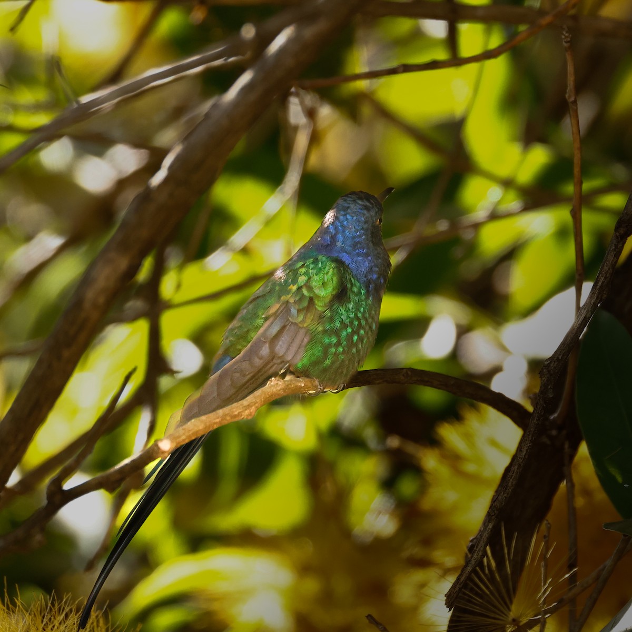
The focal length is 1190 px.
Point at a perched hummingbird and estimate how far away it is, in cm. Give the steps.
Location: (287, 334)
Edges: (79, 624), (388, 188)
Apparent span = √((388 − 79)² + (624 − 188)²) = 534 px
True span ≈ 14.5 cm
Depth = focal length × true span / apparent span = 1190 × 14.5 / 534 = 32.3 cm
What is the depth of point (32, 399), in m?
0.333
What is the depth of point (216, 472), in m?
0.459
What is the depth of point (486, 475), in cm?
35.4
